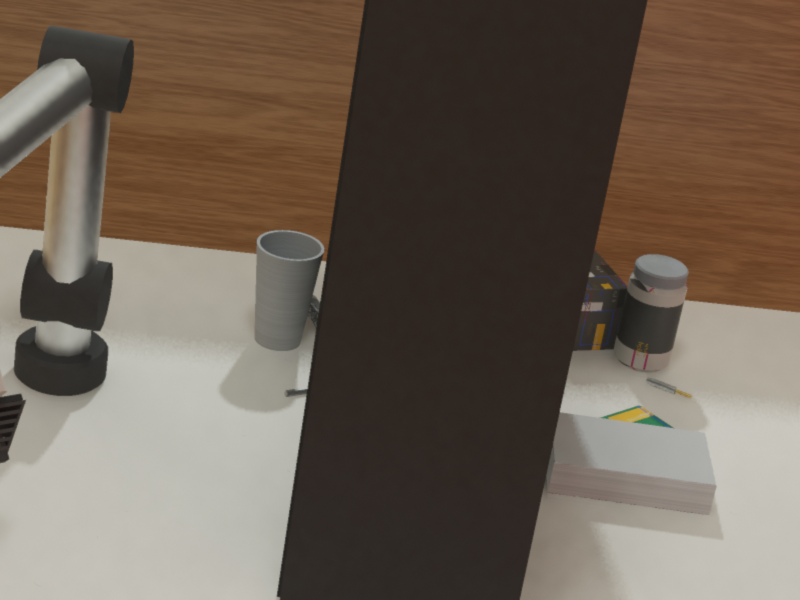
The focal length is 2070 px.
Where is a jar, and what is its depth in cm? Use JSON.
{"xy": [651, 313], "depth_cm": 213.4}
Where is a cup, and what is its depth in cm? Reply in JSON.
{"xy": [284, 287], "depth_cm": 205.3}
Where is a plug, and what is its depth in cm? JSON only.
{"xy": [666, 387], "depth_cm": 213.6}
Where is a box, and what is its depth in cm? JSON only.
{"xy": [631, 464], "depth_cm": 193.0}
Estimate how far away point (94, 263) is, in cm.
192.4
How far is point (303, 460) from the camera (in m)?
1.65
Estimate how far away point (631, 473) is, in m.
1.92
